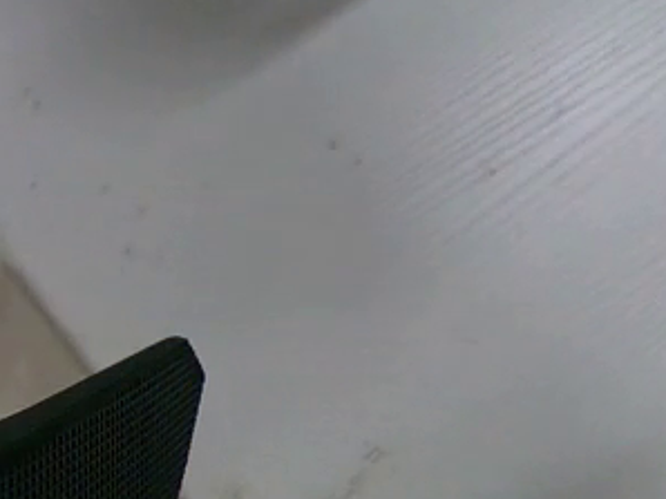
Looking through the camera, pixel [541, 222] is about 34.5 centimetres away.
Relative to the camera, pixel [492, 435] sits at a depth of 35.1 centimetres.
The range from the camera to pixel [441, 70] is 35.8 centimetres.
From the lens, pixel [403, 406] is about 36.3 centimetres away.
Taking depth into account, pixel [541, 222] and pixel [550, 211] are 0.6 centimetres apart.
